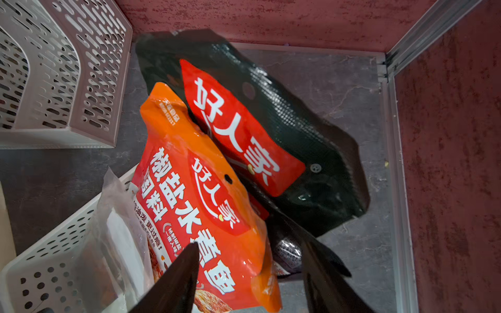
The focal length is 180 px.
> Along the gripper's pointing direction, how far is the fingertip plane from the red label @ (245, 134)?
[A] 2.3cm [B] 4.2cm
[B] 4.2cm
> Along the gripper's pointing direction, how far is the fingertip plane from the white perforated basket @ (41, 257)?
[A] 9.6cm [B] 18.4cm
[A] 9.6cm
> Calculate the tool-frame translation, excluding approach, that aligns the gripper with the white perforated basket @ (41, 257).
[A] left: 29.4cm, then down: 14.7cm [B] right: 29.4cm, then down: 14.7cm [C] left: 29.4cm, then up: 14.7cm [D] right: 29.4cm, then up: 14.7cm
[A] left: 29.4cm, then down: 14.7cm
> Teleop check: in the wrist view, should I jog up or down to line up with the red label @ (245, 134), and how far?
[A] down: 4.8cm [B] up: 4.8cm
[B] up: 4.8cm
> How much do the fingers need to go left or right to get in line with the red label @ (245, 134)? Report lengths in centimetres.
Left: 0.2cm.
